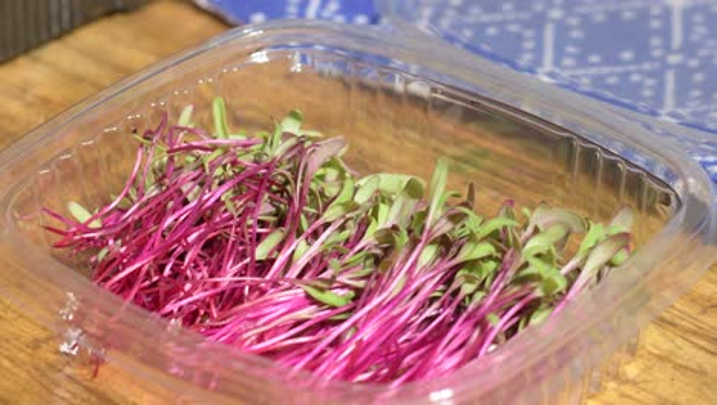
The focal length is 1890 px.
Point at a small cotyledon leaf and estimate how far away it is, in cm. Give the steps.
Location: (437, 189)
Edges: (432, 221), (441, 160)
Apparent size = √((441 - 432)² + (221 - 160)²) = 62 px
True size ≈ 1.4 cm
Distance from the camera = focal length · true size / apparent size = 1890 · 1.4 / 62 = 42.7 cm
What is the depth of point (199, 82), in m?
0.486
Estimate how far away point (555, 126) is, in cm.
46.7
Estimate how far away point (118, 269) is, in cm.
43.5
